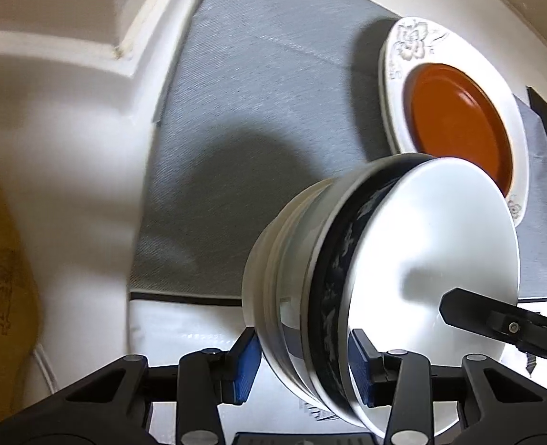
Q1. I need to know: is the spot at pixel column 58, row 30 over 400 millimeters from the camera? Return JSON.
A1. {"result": false}

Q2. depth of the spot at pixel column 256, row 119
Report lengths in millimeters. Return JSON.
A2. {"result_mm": 241}

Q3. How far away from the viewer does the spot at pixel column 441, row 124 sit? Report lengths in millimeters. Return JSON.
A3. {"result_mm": 302}

